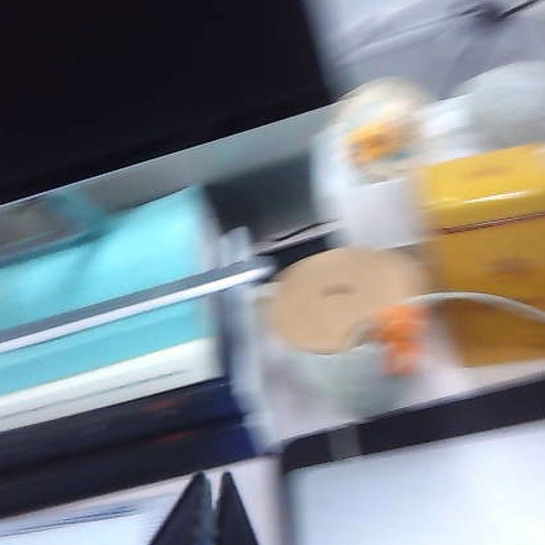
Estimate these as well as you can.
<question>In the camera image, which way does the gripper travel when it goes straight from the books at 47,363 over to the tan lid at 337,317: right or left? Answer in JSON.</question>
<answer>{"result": "right"}</answer>
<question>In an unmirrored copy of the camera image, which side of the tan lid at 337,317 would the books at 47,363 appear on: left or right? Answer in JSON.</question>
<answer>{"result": "left"}</answer>
